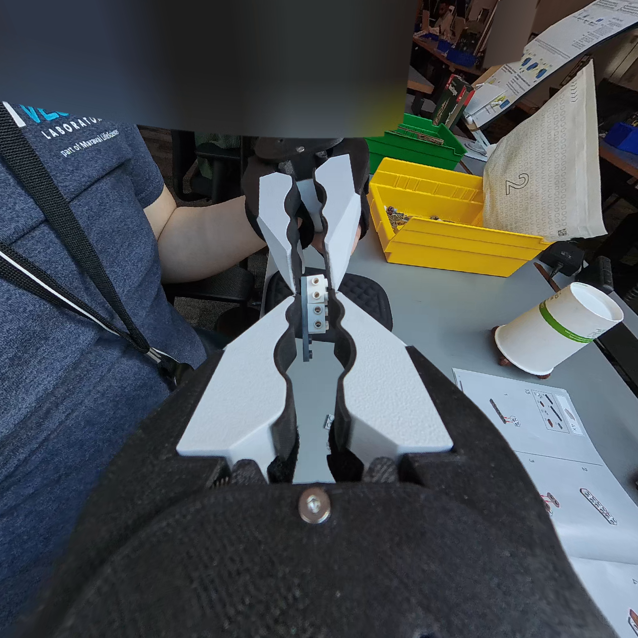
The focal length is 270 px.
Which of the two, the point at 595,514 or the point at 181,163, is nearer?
the point at 595,514

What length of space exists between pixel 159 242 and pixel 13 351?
0.833 ft

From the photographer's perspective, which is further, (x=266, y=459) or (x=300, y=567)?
(x=266, y=459)

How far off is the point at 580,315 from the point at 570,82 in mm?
397

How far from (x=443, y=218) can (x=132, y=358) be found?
26.37 inches

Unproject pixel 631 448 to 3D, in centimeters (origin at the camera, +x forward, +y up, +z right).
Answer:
(35.2, -17.0, 41.1)

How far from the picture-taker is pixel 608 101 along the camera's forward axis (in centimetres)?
232.9

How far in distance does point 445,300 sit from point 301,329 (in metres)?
0.273

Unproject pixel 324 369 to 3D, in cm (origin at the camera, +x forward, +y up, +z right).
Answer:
(33.6, -6.3, 0.6)

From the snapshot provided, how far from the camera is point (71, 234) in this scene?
181 mm

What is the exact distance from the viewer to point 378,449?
6.6cm

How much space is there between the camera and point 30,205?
0.166 meters

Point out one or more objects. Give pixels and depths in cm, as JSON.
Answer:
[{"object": "yellow bin", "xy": [449, 238], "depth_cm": 44.6}, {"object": "dark grey plate", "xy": [307, 340], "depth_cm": 14.8}, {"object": "paper bag", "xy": [542, 165], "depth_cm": 45.9}, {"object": "instruction sheet", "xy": [552, 449], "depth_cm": 32.7}, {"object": "tipped paper cup", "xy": [556, 331], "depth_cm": 33.3}]

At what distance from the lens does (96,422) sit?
7.59 inches

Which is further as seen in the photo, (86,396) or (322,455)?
(322,455)

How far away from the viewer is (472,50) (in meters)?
3.067

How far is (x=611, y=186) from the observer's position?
1.647 metres

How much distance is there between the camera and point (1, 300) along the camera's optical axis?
0.487ft
